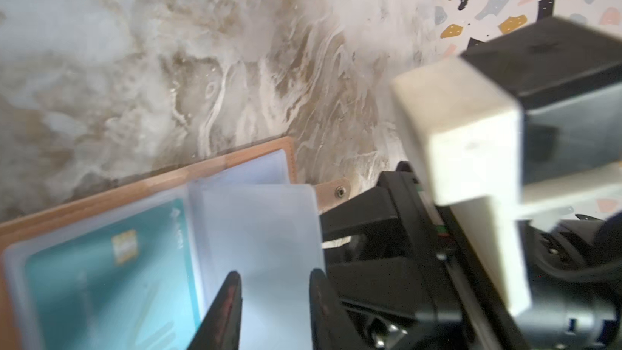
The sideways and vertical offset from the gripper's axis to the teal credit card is 0.06 metres to the left and 0.00 metres up.
